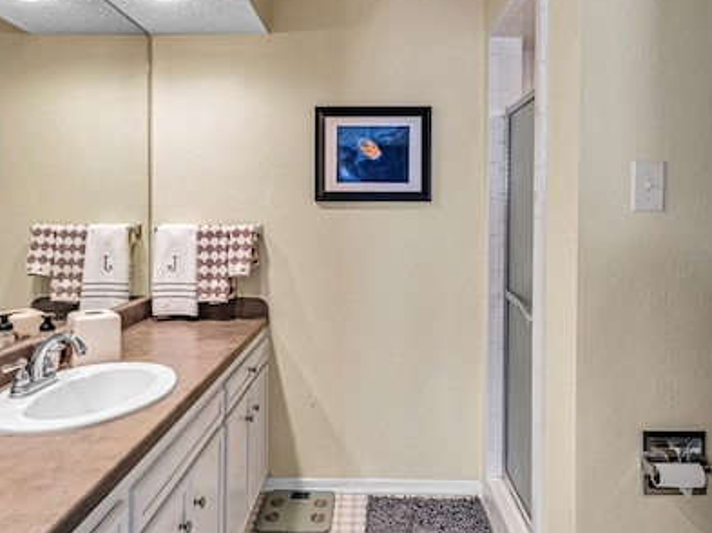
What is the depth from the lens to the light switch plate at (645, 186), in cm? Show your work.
Edges: (648, 161), (648, 212)
Physical size across the line of sight ≈ 11.8 cm
Size in the image = 212 - 161 = 51 px
Focal length ≈ 510 px
Depth = focal length × physical size / size in the image = 510 × 11.8 / 51 = 118.0 cm
